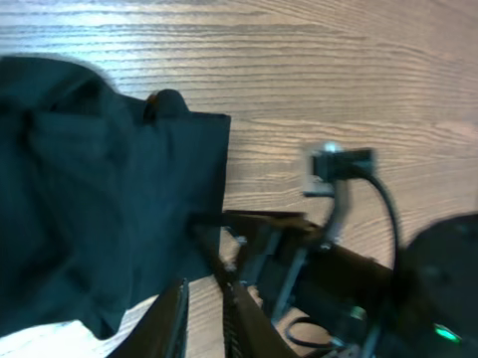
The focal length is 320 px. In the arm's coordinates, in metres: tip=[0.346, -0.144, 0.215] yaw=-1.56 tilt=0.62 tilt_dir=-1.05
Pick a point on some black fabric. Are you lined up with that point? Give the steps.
Black fabric: pixel (75, 169)
Spot straight below the gripper: (77, 185)
Gap right in the picture ~ -0.002 m
Gap up in the picture ~ 0.013 m
Picture right, in the arm's axes = (cos(yaw), sin(yaw)) = (cos(-1.56), sin(-1.56)) = (0.011, -1.000)
Picture up, in the arm's axes = (-sin(yaw), cos(yaw)) = (1.000, 0.011)
Move = gap right * picture right + gap up * picture up = -0.002 * (0.011, -1.000) + 0.013 * (1.000, 0.011) = (0.013, 0.002) m
New position = tip + move = (0.346, -0.144) + (0.013, 0.002) = (0.359, -0.142) m
Length of the move = sqrt(0.013**2 + 0.002**2) = 0.013 m
Lined up (within 0.02 m)? 0.013 < 0.02, so yes
